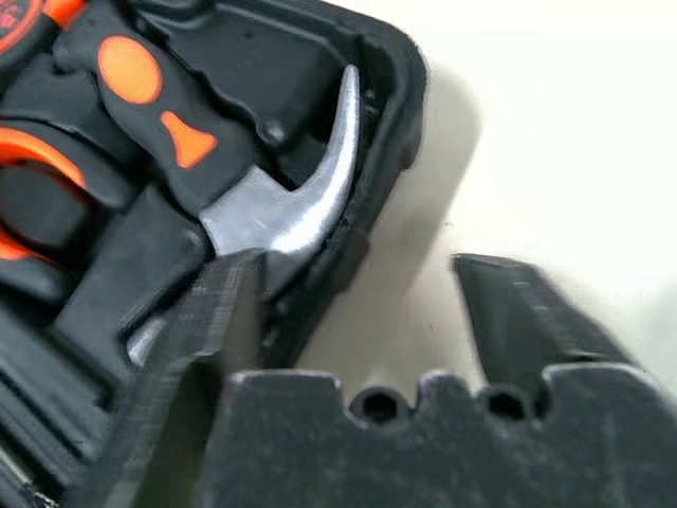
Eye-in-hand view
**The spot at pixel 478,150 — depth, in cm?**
About 13.4 cm.

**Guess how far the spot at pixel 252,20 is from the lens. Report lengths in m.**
Roughly 0.143 m.

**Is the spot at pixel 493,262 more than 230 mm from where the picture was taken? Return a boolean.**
false

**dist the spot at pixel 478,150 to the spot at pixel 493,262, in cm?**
I'd say 5.1 cm.

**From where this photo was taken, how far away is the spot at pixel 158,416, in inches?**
2.4 in or so.

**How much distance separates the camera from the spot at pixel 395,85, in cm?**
I'd say 12.1 cm.

